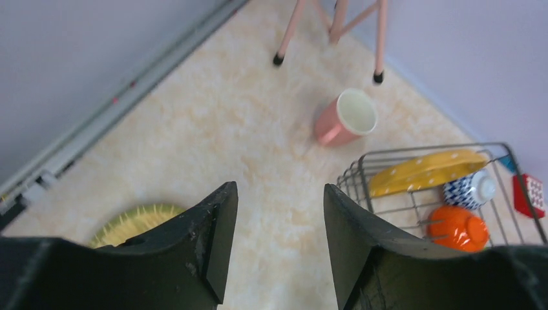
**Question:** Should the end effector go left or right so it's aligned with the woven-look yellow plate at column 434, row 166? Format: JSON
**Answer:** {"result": "right"}

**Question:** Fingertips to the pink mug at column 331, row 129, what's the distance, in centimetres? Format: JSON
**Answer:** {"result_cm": 33.2}

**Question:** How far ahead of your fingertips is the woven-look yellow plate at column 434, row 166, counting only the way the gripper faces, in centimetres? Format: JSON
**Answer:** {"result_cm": 16.0}

